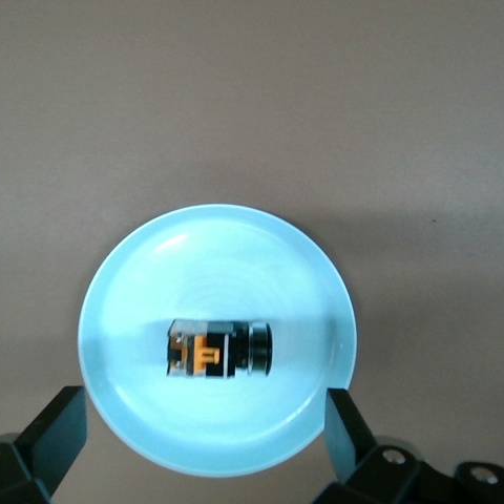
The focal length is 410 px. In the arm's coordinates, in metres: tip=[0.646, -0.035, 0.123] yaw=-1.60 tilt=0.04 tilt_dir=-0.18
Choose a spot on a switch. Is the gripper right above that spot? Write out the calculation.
Switch: pixel (217, 352)
Spot straight below the gripper: (214, 350)
Gap right in the picture ≈ 0.003 m
Gap up in the picture ≈ -0.001 m
Picture right, in the arm's axes = (cos(yaw), sin(yaw)) = (cos(-1.60), sin(-1.60)) = (-0.029, -1.000)
Picture up, in the arm's axes = (-sin(yaw), cos(yaw)) = (1.000, -0.029)
Move = gap right × picture right + gap up × picture up = 0.003 × (-0.029, -1.000) + (-0.001) × (1.000, -0.029) = (-0.001, -0.003) m
Goal = tip + move = (0.646, -0.035) + (-0.001, -0.003) = (0.645, -0.038) m
Distance to move = √((-0.001)² + (-0.003)²) = 0.003 m
Lined up (within 0.02 m)? 0.003 < 0.02, so yes
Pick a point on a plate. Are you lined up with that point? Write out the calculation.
Plate: pixel (217, 264)
Spot straight below the gripper: (214, 350)
Gap right in the picture ≈ 0.002 m
Gap up in the picture ≈ 0.052 m
Picture right, in the arm's axes = (cos(yaw), sin(yaw)) = (cos(-1.60), sin(-1.60)) = (-0.029, -1.000)
Picture up, in the arm's axes = (-sin(yaw), cos(yaw)) = (1.000, -0.029)
Move = gap right × picture right + gap up × picture up = 0.002 × (-0.029, -1.000) + 0.052 × (1.000, -0.029) = (0.052, -0.004) m
Goal = tip + move = (0.646, -0.035) + (0.052, -0.004) = (0.698, -0.039) m
Distance to move = √(0.052² + (-0.004)²) = 0.052 m
Lined up (within 0.02 m)? 0.052 ≥ 0.02, so no
